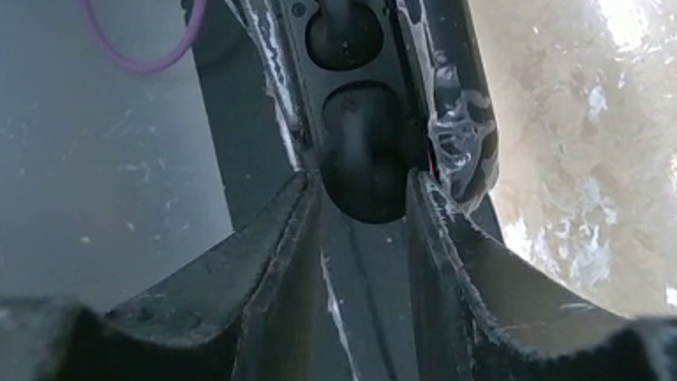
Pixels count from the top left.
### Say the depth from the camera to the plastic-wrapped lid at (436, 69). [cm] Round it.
13 centimeters

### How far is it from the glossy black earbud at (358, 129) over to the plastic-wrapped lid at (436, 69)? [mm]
23 millimeters

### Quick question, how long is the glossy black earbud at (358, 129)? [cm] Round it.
3 centimeters

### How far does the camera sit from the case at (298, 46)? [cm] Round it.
15 centimeters

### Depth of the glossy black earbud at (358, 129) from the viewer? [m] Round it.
0.14 meters

